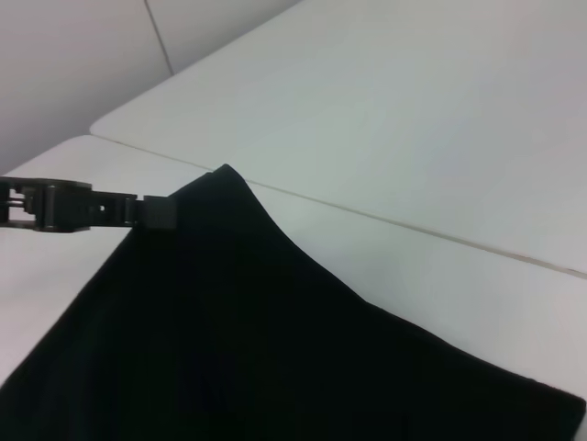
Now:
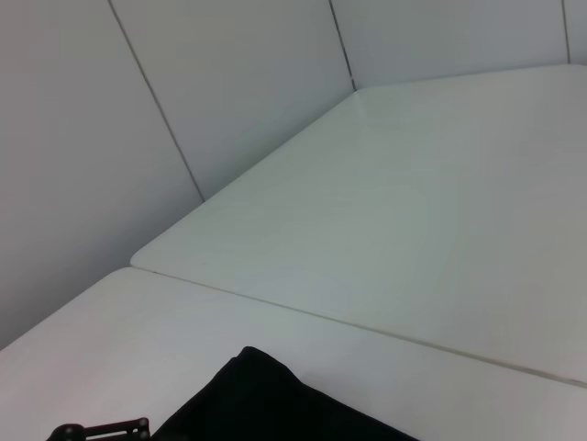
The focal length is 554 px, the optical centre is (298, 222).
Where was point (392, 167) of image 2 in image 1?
[385, 53]
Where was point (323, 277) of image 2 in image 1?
[303, 157]
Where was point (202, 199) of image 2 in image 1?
[171, 73]
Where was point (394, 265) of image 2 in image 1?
[382, 150]
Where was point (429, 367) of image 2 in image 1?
[413, 249]
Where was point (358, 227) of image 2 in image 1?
[344, 110]
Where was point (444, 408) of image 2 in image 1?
[426, 288]
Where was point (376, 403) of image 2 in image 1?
[354, 281]
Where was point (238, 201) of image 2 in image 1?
[212, 77]
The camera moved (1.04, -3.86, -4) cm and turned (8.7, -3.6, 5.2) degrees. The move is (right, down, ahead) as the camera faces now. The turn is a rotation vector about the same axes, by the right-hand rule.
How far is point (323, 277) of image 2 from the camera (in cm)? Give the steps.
Same point in image 1: (303, 157)
Lens distortion: small
Corrected for the turn = (303, 157) rotated by (-8.7, 3.6, -5.2) degrees = (336, 240)
Shift in y = 240 - 277 = -37 px
Pixels from centre = 240 - 222 = 18 px
Depth = (focal length * move down - pixels from centre * move ahead) / shift = (554 * (-3.86) - 18 * (-4)) / (-37) = (-2138.44 - (-72)) / (-37) = -2066.44 / (-37) = 55.8 cm
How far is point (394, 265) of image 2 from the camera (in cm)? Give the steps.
Same point in image 1: (382, 150)
Lens distortion: small
Corrected for the turn = (382, 150) rotated by (-8.7, 3.6, -5.2) degrees = (414, 225)
Shift in y = 225 - 265 = -40 px
Pixels from centre = 225 - 222 = 3 px
Depth = (focal length * move down - pixels from centre * move ahead) / shift = (554 * (-3.86) - 3 * (-4)) / (-40) = (-2138.44 - (-12)) / (-40) = -2126.44 / (-40) = 53.2 cm
